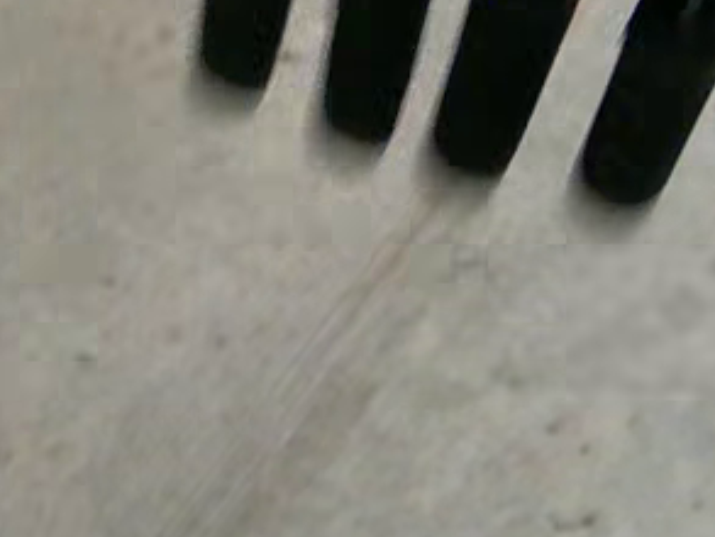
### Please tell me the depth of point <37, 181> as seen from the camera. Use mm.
706 mm

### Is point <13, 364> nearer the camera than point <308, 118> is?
yep

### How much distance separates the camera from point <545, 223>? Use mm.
666 mm

